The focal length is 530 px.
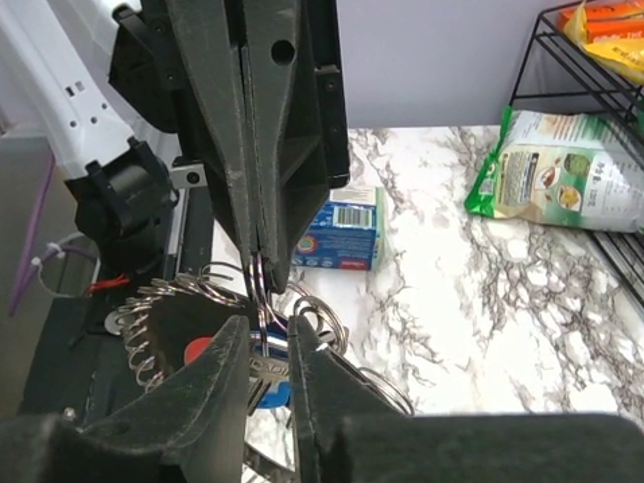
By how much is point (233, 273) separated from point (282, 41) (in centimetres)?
42.4

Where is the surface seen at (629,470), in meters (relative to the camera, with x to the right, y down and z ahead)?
(0.019, 0.014, 0.033)

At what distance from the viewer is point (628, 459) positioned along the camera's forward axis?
33mm

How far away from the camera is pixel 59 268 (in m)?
0.571

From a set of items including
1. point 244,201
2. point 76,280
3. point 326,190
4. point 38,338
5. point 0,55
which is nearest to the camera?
point 244,201

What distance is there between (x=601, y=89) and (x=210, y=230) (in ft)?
1.546

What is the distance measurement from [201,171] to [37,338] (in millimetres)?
386

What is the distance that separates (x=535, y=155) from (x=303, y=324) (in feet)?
1.838

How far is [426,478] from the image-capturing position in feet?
0.104

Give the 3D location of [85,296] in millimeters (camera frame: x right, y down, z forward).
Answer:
(-250, 58, 542)

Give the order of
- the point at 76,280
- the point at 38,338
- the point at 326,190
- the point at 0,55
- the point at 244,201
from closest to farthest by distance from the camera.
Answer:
the point at 244,201
the point at 326,190
the point at 0,55
the point at 38,338
the point at 76,280

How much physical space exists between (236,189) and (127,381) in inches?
14.83

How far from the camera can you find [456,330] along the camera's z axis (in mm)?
537

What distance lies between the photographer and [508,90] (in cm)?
78.6

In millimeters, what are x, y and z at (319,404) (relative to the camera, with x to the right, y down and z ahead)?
(0, 26, 84)

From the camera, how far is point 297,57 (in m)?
0.192

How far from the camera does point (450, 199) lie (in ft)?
2.218

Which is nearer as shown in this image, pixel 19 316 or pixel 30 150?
pixel 19 316

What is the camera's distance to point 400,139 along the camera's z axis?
30.10 inches

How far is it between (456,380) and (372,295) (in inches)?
4.79

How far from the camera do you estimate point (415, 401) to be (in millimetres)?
480

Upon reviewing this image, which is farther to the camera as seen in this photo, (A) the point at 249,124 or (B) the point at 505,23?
(B) the point at 505,23

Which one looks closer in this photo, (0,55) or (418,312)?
(0,55)
